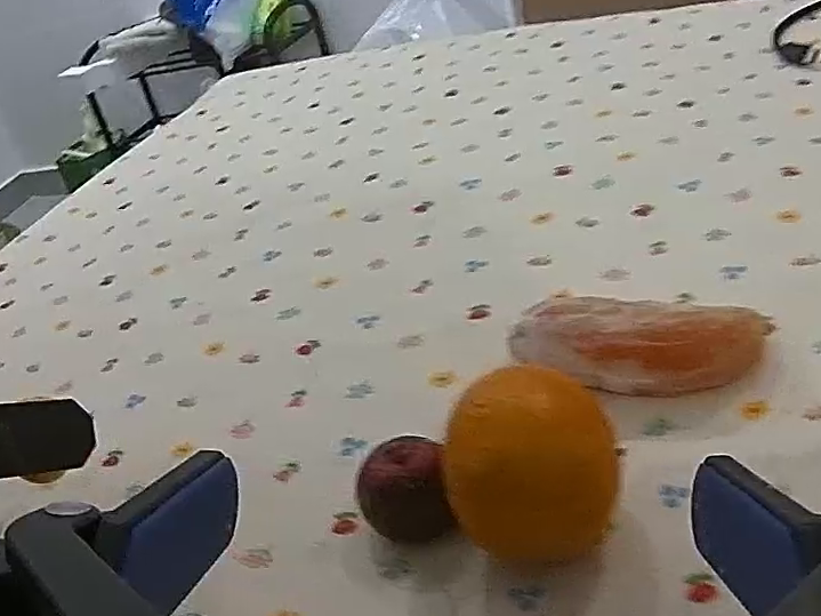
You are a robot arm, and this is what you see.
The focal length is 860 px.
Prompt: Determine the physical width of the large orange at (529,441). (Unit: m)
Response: 0.036 m

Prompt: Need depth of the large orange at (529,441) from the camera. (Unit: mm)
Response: 167 mm

